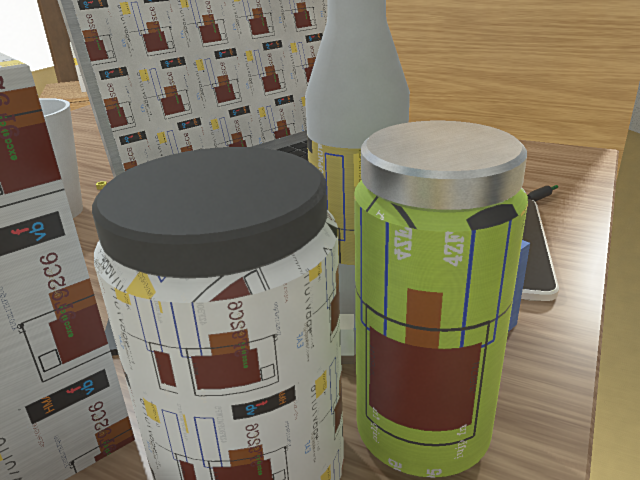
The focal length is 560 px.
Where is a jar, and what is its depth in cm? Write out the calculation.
Position in the image: (434, 289)
Endpoints: (355, 299), (512, 299)
Span in pixels = 512 − 355 = 157 px
Real span ≈ 6.1 cm
Depth = focal length × real span / span in pixels = 560 × 6.1 / 157 = 21.8 cm
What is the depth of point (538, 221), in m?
0.45
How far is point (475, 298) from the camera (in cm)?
20.1
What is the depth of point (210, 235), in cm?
16.0
